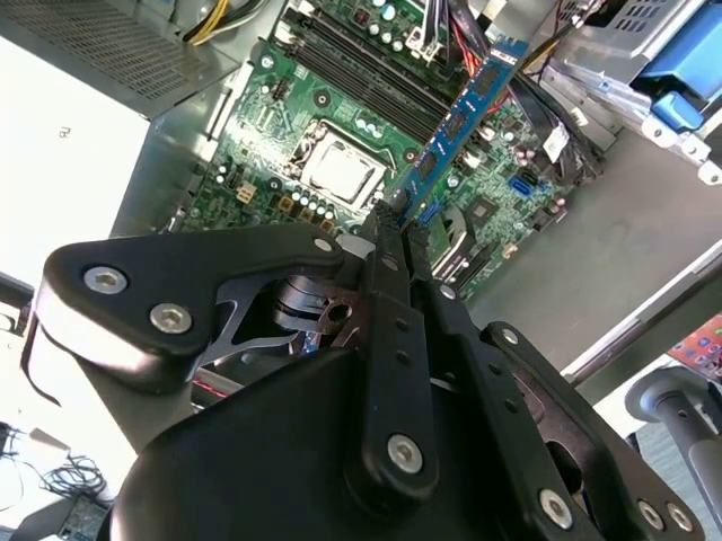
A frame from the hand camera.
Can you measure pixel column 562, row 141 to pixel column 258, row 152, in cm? 20.6cm.
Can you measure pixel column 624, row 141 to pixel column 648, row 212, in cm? 7.5cm.
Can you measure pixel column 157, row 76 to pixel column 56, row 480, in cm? 223.2cm.
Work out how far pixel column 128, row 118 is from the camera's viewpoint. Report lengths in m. 0.181m.
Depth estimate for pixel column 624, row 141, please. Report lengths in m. 0.317m.
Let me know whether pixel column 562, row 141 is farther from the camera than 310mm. No.
